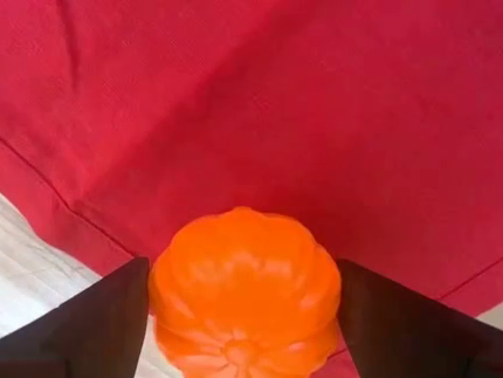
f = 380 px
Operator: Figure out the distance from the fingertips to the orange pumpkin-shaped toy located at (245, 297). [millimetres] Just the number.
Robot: 21
